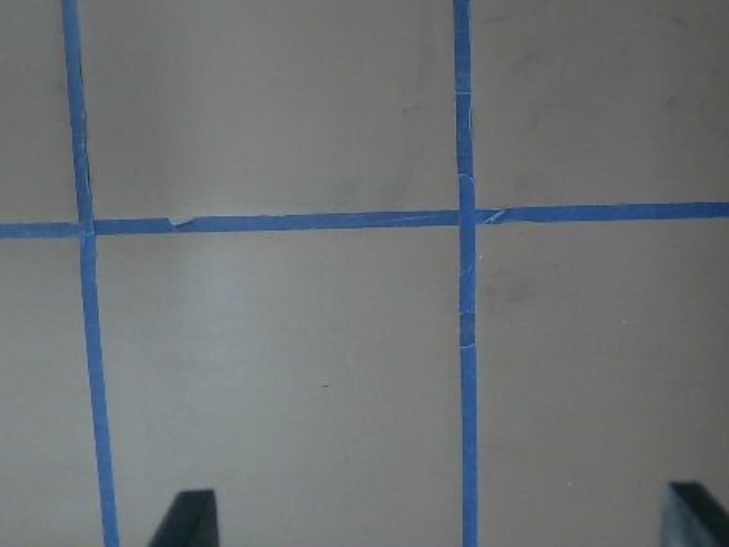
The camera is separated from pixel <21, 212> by 46.9 cm.
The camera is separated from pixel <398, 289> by 46.3 cm.
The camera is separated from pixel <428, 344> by 46.8 cm.
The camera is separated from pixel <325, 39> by 43.8 cm.
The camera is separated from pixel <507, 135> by 44.2 cm.
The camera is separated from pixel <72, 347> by 48.3 cm.
